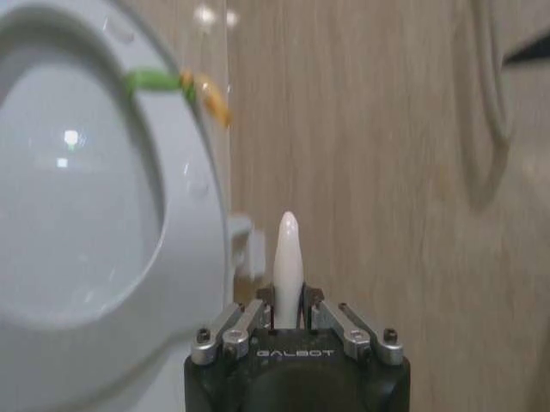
* **depth to the surface at [422, 110] (centimetres):** 51
* **the surface at [84, 39] depth (centimetres):** 40
* **the surface at [21, 87] depth value (centimetres):** 35
* **the surface at [517, 245] z distance from camera (centimetres):** 40
* **depth at the surface at [305, 85] (centimetres):** 71
* **camera range to the surface at [20, 29] (centimetres):** 35
